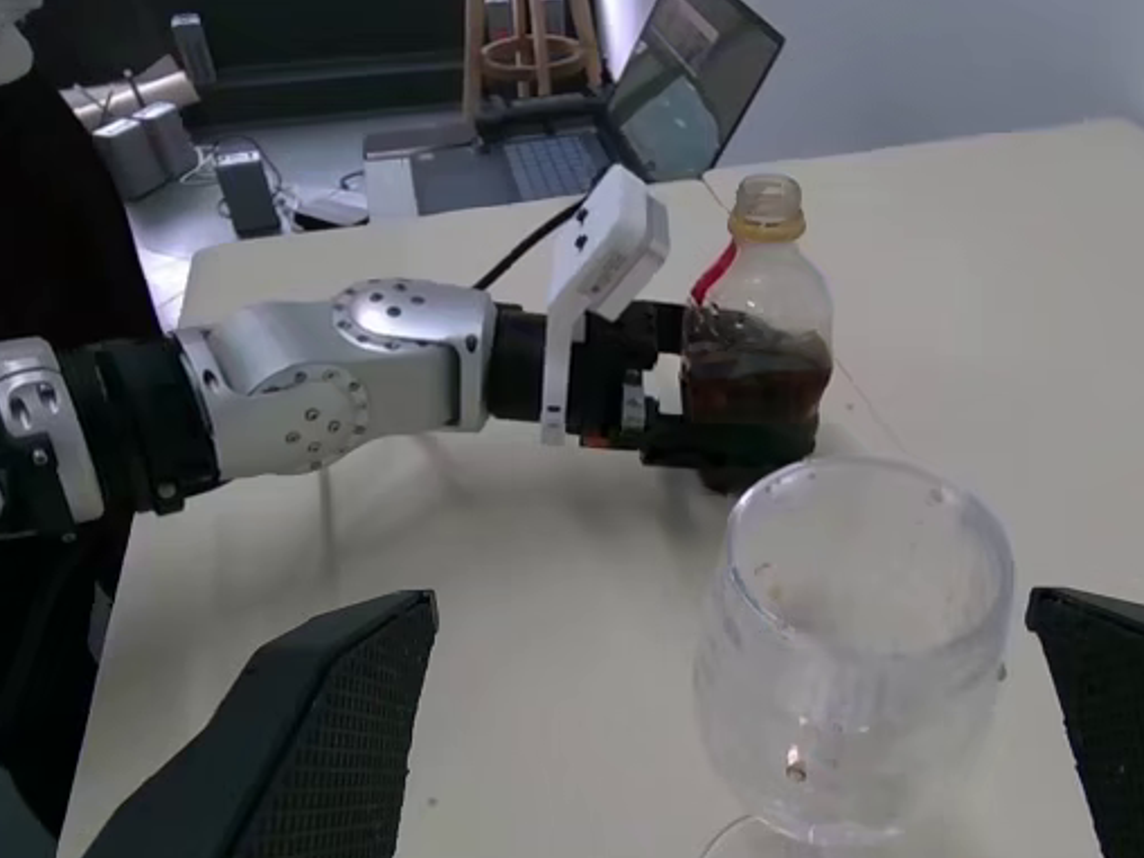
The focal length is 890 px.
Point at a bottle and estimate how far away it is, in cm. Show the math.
Position in the image: (757, 361)
Edges: (685, 333), (829, 333)
Size in pixels = 829 - 685 = 144 px
True size ≈ 6.3 cm
Depth = focal length * true size / size in pixels = 890 * 6.3 / 144 = 38.9 cm
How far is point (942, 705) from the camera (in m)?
0.180
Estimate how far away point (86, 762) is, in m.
0.340
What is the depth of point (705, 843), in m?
0.313
